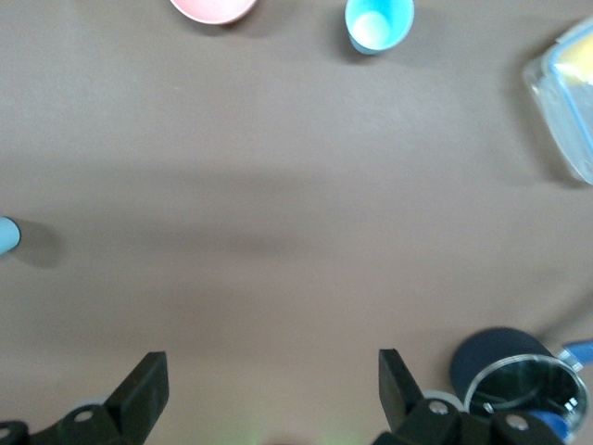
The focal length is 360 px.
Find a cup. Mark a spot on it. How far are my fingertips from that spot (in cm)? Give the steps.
Where the fingertips would meet: pixel (275, 354), depth ≈ 16.4 cm
Cup: pixel (9, 229), depth ≈ 57.8 cm
Forward = object depth − fingertip depth = 57.8 − 16.4 = 41.4 cm
Right of the fingertips ≈ -46.0 cm
Down from the fingertips ≈ -5.1 cm
Distance = √(forward² + right² + down²) = √(41.4² + (-46.0)² + (-5.1)²) = 62.1 cm
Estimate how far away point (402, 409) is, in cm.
11.5
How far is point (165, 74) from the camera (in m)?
0.527
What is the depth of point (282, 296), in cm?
59.6
